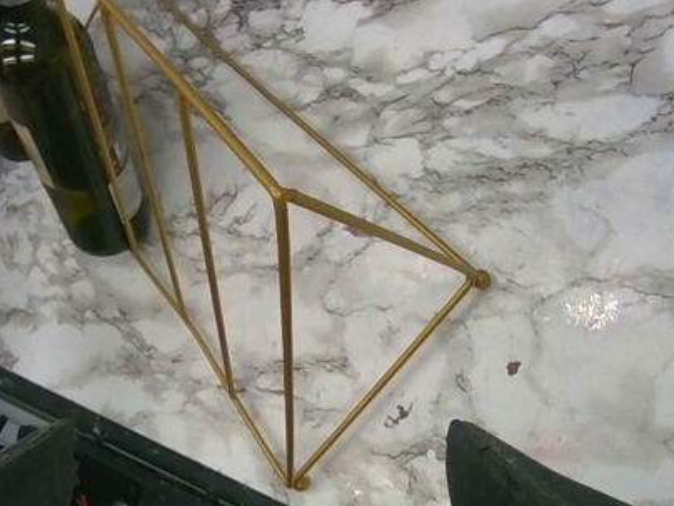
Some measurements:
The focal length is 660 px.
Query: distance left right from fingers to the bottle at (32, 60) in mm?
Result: 161 millimetres left
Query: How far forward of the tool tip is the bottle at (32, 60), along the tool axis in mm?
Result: 348 millimetres
